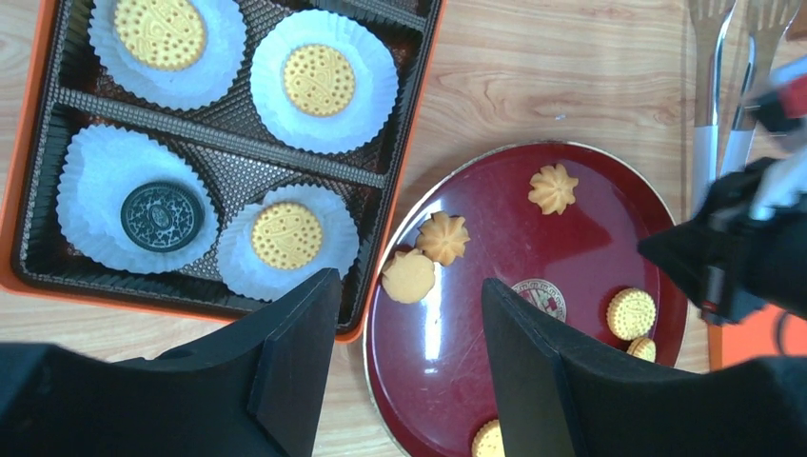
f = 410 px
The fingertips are 16.9 cm off the tabletop.
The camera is 31.0 cm above the tabletop.
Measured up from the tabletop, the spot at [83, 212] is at 1.9 cm.
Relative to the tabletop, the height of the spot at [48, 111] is 4.6 cm.
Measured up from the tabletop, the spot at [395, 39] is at 2.6 cm.
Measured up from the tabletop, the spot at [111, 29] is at 2.1 cm.
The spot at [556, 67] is 0.0 cm above the tabletop.
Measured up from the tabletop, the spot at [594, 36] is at 0.0 cm.
